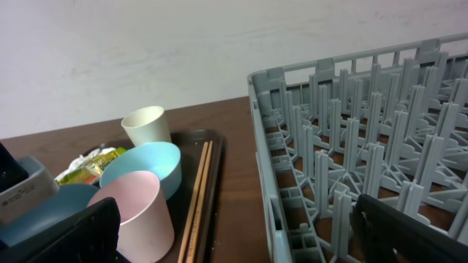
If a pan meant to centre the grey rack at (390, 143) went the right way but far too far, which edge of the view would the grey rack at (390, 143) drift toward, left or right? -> Left.
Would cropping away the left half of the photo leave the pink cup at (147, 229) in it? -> No.
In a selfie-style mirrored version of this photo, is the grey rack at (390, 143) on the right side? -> No.
